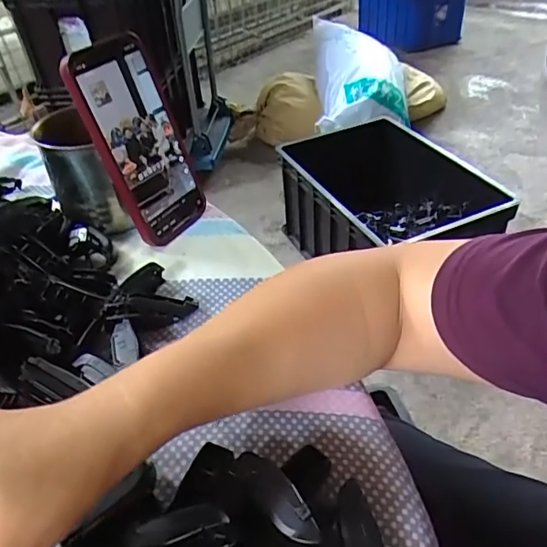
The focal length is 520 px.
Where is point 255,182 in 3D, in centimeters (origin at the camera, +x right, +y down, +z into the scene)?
(-7.1, -36.4, 209.7)

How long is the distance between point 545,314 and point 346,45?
2204 millimetres

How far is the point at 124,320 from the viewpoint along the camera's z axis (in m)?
0.36

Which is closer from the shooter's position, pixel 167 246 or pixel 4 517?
pixel 4 517

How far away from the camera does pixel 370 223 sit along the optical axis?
156.5cm

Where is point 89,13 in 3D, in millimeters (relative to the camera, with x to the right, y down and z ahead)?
(-598, -844, 1704)

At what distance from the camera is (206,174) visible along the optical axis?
2.05 m

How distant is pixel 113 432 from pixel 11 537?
4.8cm

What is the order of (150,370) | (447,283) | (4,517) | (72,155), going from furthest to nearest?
1. (72,155)
2. (447,283)
3. (150,370)
4. (4,517)

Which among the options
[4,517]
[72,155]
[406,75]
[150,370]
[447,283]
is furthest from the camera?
[406,75]

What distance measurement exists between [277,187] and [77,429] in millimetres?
1885

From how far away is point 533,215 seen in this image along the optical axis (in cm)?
184.2

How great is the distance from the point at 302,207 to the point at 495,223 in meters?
0.57

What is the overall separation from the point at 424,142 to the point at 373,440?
59.32 inches

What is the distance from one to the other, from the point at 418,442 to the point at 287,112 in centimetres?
195.9

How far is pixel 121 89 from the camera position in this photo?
418 mm

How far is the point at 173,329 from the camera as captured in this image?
378 millimetres

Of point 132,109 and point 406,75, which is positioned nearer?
point 132,109

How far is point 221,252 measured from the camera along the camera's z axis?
44.7 cm

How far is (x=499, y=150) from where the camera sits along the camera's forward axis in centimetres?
235.7

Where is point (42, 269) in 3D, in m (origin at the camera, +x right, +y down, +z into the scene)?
(-0.172, -0.003, 0.392)

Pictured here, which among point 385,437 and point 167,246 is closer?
point 385,437

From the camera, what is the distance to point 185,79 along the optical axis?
2.03m
